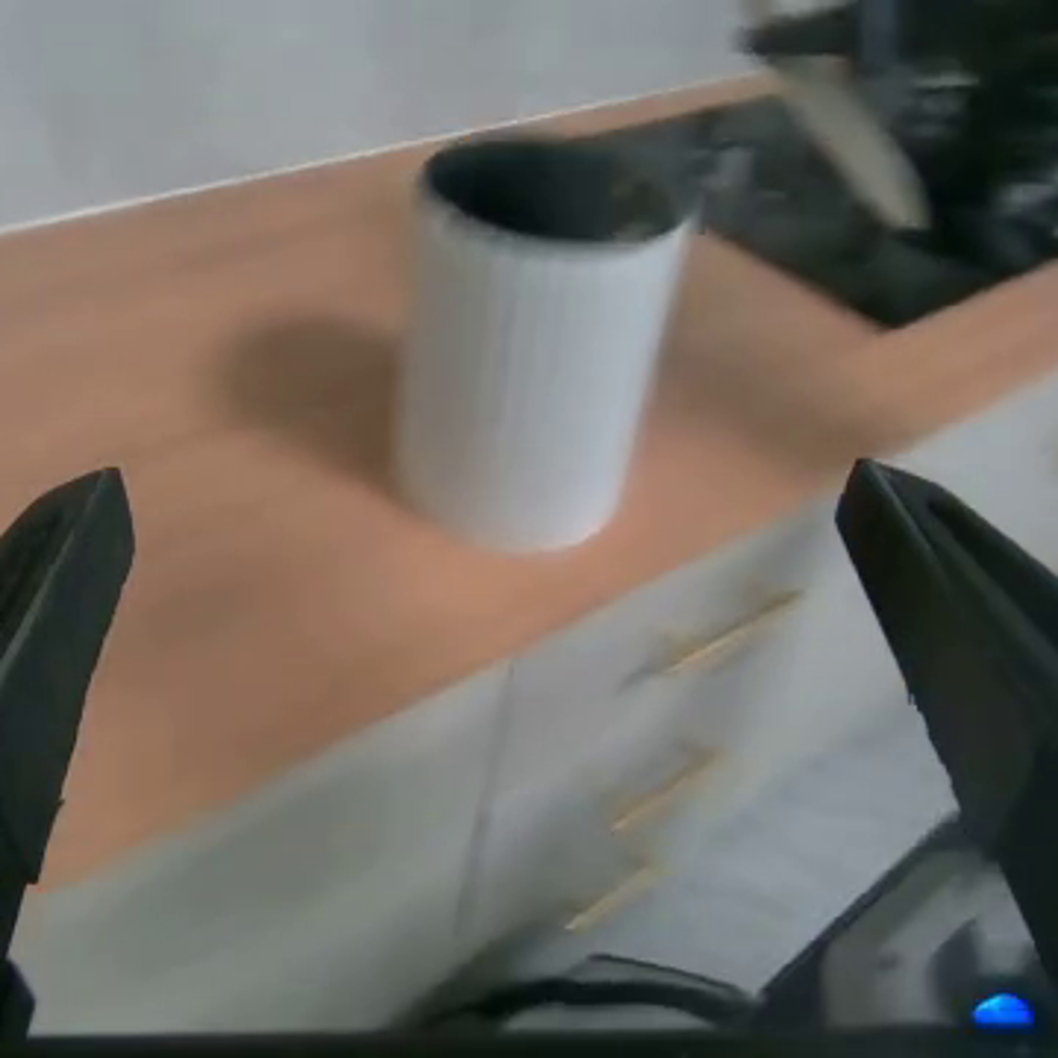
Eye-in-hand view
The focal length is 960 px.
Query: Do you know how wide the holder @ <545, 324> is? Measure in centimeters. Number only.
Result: 12.9
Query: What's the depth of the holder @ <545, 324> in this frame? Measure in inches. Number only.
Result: 18.2
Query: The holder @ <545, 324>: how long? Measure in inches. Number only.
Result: 9.0
